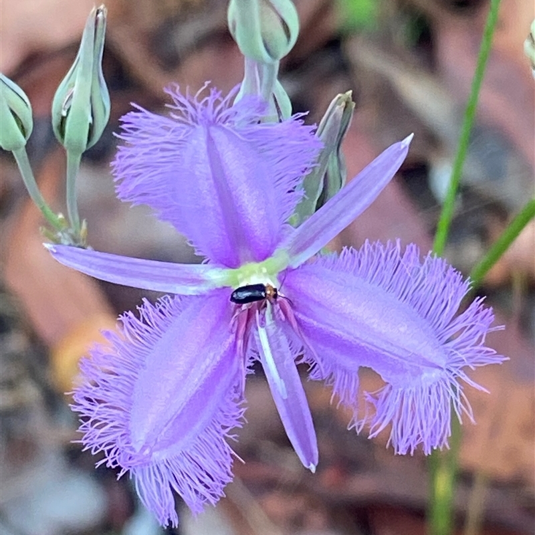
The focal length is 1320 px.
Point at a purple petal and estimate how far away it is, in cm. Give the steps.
Position in the image: (166, 401)
Opposite edges: (160, 521), (172, 299)
Apparent span = sqrt((172 - 160)^2 + (521 - 299)^2) = 222 px
Physical span ≈ 1.7 cm
Distance = focal length * physical span / apparent span = 1320 * 1.7 / 222 = 10.1 cm
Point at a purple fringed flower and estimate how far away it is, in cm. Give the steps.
Position in the image: (285, 327)
Opposite edges: (55, 257), (499, 360)
Apparent span = sqrt((499 - 55)^2 + (360 - 257)^2) = 456 px
Physical span ≈ 3.5 cm
Distance = focal length * physical span / apparent span = 1320 * 3.5 / 456 = 10.1 cm
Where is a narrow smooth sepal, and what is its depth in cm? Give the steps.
Position in the image: (287, 388)
Opposite edges: (268, 302), (312, 471)
Apparent span = sqrt((312 - 268)^2 + (471 - 302)^2) = 175 px
Physical span ≈ 1.3 cm
Distance = focal length * physical span / apparent span = 1320 * 1.3 / 175 = 9.8 cm
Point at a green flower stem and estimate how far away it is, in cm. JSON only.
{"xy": [35, 188], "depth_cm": 11.8}
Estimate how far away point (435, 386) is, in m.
0.103
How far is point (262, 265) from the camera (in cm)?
10.2
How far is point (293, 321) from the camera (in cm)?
10.2
